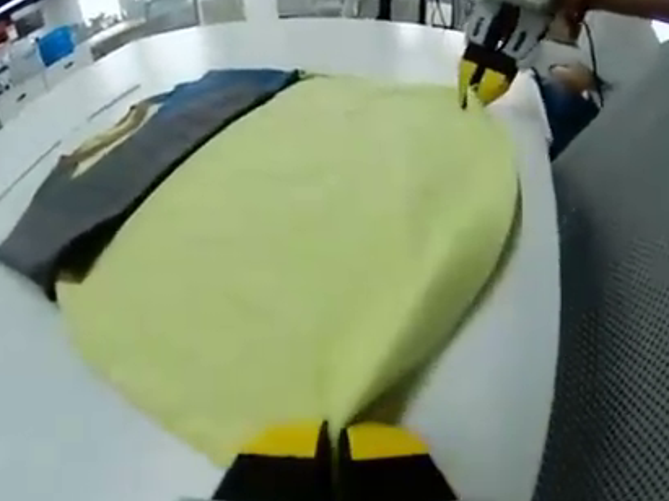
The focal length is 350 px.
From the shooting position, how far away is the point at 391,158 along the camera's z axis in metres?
0.242

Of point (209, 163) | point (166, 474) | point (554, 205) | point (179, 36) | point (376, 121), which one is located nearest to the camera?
point (166, 474)

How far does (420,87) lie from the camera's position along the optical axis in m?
0.335

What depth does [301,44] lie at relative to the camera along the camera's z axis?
0.497 metres

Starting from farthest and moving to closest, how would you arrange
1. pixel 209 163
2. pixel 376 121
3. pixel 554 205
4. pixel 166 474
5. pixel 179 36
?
pixel 179 36, pixel 376 121, pixel 209 163, pixel 554 205, pixel 166 474

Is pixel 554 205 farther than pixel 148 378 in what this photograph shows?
Yes

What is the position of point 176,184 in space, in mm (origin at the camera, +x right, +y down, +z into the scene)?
(-118, -51, 236)

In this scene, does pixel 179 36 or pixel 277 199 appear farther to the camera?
pixel 179 36

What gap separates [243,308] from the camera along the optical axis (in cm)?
16.3

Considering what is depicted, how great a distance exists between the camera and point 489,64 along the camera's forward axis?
267 millimetres

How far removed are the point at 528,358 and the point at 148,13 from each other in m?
3.130

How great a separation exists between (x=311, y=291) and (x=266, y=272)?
2.8 cm

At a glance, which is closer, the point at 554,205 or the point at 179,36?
the point at 554,205

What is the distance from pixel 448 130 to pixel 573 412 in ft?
0.755

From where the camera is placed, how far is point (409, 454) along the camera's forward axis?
84mm

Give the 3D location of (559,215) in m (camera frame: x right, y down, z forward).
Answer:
(0.163, -0.028, 0.211)

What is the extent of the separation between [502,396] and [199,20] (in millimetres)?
2935

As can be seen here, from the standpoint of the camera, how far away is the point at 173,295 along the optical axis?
169 millimetres

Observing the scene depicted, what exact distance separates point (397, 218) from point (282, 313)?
0.286 feet

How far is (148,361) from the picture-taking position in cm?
14.3

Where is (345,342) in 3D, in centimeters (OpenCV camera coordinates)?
(0.5, 4.0, 14.7)

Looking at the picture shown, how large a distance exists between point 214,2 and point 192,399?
433.4 centimetres

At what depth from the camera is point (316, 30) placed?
581 millimetres
